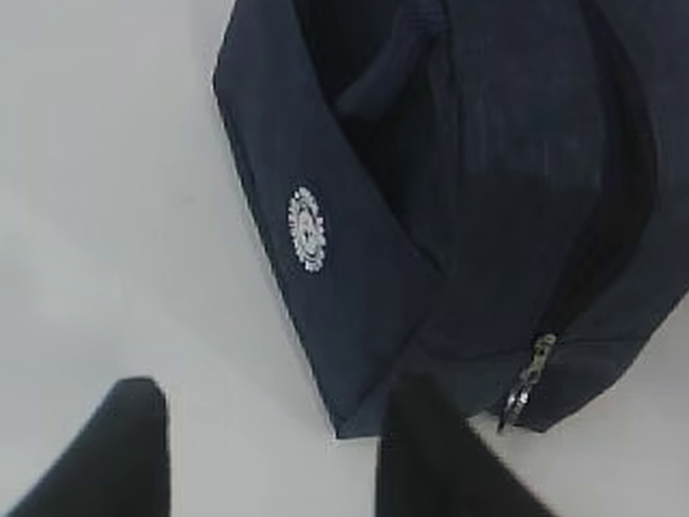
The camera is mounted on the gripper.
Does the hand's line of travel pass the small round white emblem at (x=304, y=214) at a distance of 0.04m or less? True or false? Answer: false
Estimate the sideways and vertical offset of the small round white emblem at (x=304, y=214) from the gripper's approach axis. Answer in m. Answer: 0.013m right, 0.078m down
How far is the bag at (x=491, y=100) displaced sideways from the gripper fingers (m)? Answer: 0.061m right
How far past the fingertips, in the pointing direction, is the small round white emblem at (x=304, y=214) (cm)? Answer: 26.4cm
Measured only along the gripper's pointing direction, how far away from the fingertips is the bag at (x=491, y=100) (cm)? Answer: 18.1cm
